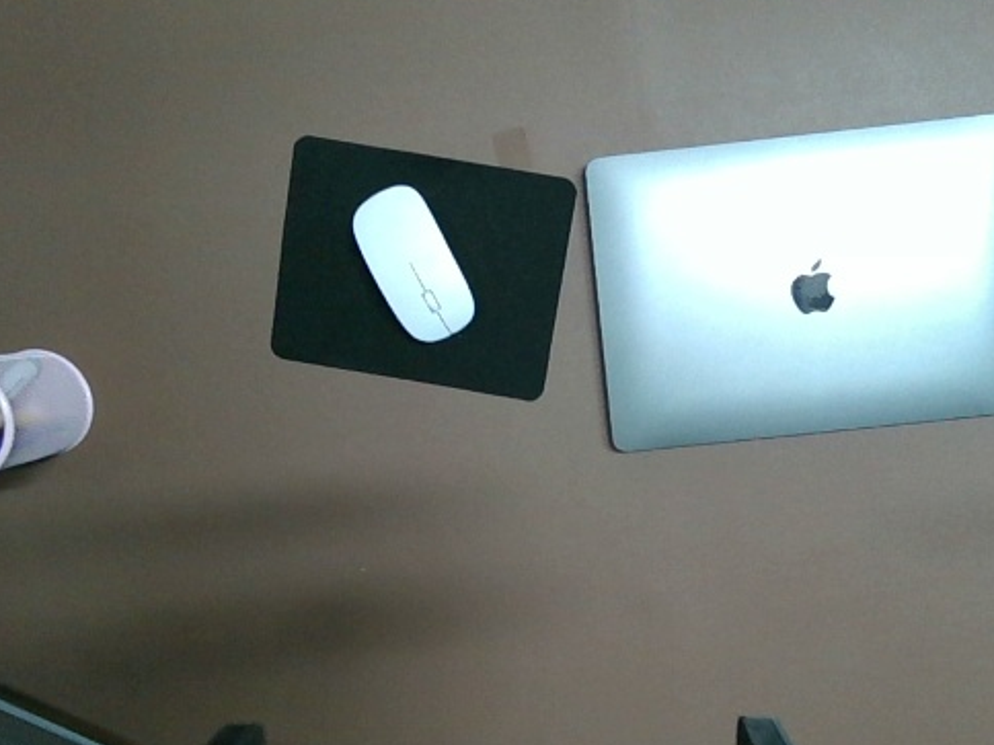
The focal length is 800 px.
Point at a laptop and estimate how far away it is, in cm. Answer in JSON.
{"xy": [812, 284], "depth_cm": 57.0}
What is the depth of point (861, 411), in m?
0.583
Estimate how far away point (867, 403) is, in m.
0.582
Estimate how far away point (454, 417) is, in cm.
59.9
